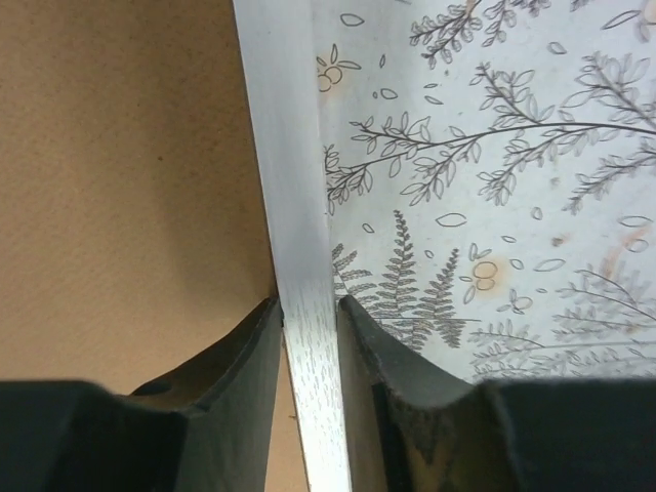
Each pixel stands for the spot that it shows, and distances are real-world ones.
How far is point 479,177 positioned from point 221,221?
88 millimetres

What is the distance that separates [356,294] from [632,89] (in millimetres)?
111

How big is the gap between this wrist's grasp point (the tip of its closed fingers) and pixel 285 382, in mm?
47

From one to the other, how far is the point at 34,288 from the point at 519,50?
0.597ft

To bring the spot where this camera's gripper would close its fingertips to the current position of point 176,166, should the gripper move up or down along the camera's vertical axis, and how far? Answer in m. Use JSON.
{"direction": "up", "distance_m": 0.045}

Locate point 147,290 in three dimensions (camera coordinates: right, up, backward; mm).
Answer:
(-68, -17, -163)

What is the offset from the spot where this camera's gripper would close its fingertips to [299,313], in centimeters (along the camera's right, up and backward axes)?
(-0.2, -0.3, 0.0)

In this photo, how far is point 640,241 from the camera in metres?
0.169

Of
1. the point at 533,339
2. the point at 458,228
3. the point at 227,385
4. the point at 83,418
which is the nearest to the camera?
the point at 83,418

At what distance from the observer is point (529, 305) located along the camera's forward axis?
0.180m

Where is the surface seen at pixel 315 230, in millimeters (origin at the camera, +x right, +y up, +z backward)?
(-4, 5, -138)

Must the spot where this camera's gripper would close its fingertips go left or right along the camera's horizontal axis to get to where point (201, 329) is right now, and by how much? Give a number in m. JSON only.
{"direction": "left", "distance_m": 0.043}

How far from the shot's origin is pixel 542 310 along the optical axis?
7.17 inches

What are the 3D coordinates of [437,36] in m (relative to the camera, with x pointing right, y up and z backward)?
(0.031, 0.060, -0.128)

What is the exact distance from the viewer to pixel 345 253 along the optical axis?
0.162 meters

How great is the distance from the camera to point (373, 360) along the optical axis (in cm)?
8.9

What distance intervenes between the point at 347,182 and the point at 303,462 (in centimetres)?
13.6

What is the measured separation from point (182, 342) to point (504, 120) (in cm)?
14.3

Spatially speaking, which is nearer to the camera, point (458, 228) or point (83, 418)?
point (83, 418)

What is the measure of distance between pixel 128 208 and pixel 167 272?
27 millimetres

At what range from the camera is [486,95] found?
13.7 cm

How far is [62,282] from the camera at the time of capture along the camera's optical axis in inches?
6.23

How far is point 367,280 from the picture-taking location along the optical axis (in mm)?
168

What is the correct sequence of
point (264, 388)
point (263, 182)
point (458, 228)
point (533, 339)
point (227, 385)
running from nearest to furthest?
point (227, 385) < point (264, 388) < point (263, 182) < point (458, 228) < point (533, 339)

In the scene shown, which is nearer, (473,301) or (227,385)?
(227,385)

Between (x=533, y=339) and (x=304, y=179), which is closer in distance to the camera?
(x=304, y=179)

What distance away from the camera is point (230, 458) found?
6.7cm
